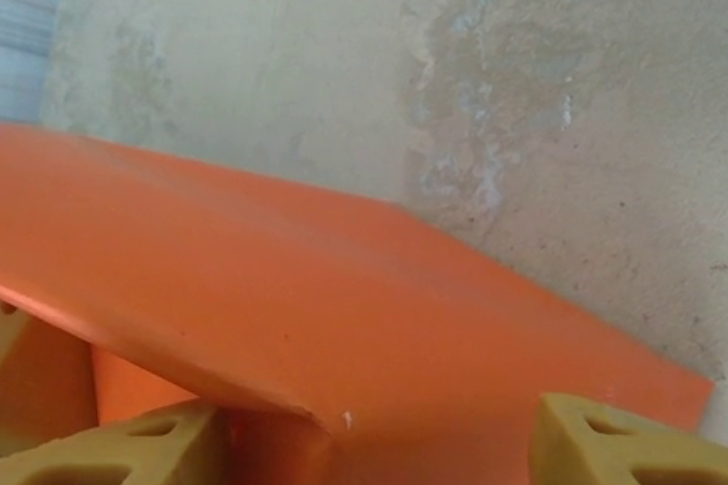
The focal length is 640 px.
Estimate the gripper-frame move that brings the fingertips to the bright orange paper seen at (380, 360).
left 0.0 inches / up 0.1 inches / forward 0.4 inches
